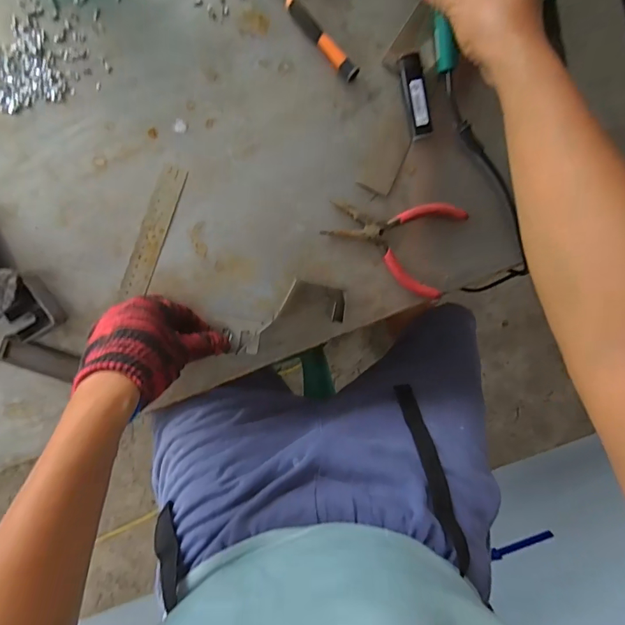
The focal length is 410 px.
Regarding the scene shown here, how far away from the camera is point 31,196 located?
415 millimetres

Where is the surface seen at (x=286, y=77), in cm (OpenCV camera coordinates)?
(-2.7, -23.8, 41.9)

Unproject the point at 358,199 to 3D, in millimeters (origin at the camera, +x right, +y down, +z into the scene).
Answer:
(49, -121, 443)

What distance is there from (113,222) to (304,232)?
0.647 feet

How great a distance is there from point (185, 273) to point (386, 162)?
243 millimetres

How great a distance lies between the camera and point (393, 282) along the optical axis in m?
0.455

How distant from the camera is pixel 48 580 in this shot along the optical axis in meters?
0.276

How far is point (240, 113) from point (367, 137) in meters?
0.133

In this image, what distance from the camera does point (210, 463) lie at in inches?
17.21

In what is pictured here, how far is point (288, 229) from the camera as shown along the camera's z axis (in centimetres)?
44.1

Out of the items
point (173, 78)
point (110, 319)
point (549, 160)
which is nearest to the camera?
point (549, 160)

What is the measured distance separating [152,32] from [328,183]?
224 millimetres

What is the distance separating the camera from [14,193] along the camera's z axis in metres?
0.416

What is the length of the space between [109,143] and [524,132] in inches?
14.99

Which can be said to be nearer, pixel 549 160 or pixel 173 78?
pixel 549 160

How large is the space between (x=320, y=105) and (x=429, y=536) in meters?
0.446

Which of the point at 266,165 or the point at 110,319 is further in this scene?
the point at 266,165

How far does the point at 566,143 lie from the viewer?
29.0 cm

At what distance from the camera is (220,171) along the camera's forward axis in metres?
0.425

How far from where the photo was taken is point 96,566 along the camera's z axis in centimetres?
124.9

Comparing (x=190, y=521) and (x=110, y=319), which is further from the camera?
(x=190, y=521)

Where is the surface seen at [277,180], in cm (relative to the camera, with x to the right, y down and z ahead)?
(-3.7, -13.7, 43.0)

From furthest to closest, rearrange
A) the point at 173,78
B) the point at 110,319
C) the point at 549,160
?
the point at 173,78 → the point at 110,319 → the point at 549,160
